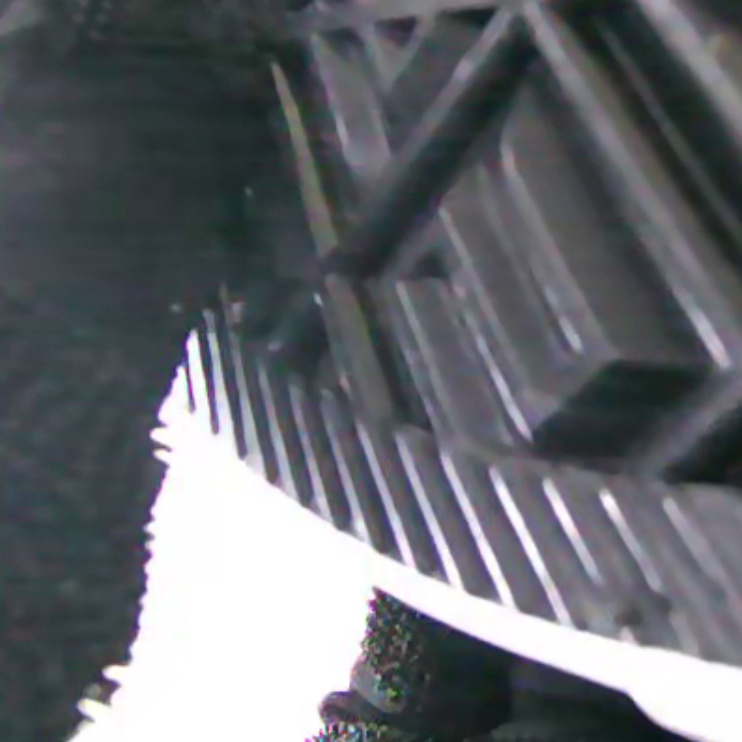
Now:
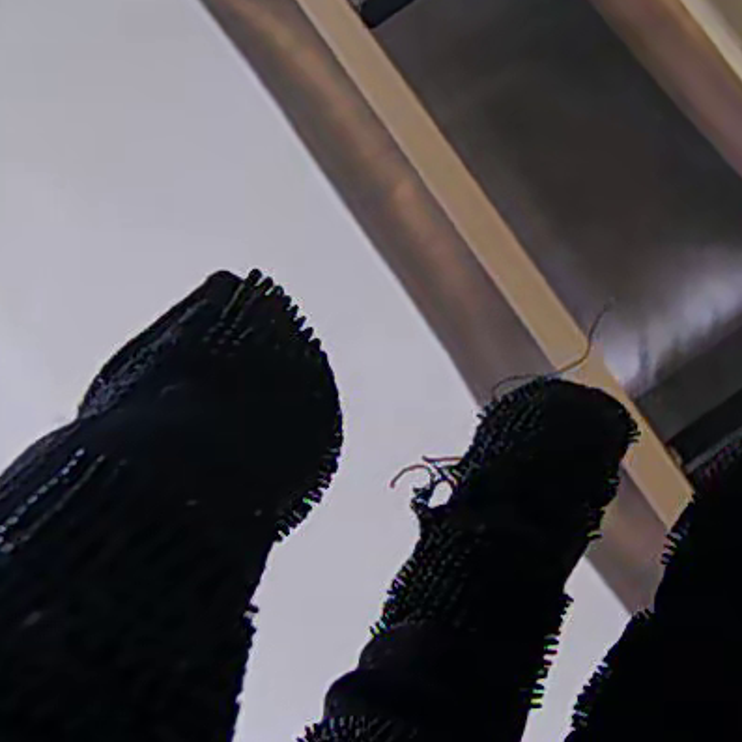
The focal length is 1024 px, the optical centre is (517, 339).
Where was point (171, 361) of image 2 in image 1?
on the gripper
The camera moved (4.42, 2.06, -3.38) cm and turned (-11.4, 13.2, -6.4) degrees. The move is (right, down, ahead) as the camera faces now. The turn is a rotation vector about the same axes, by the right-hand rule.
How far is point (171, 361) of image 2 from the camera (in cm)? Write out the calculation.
Same point in image 1: it moves with the camera, so can't triangulate
Depth by eye ≈ 8.3 cm
